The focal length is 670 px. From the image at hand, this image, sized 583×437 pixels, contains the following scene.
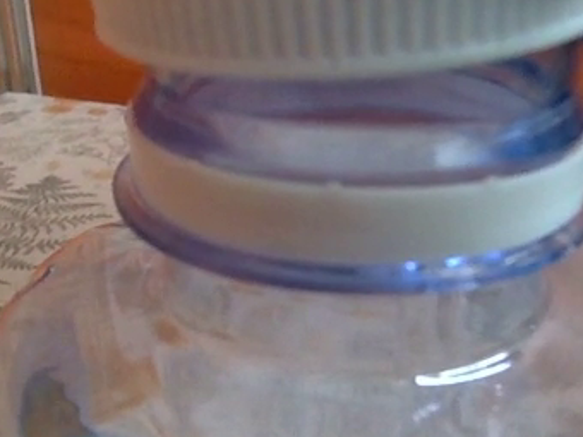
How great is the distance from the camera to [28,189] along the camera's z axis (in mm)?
474

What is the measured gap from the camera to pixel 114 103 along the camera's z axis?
28.83 inches

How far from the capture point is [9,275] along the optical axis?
1.197 feet

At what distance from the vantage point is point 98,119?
0.627m

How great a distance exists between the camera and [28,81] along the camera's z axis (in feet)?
2.430

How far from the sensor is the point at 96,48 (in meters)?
0.715

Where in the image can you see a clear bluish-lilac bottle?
(357, 431)

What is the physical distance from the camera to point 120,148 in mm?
556
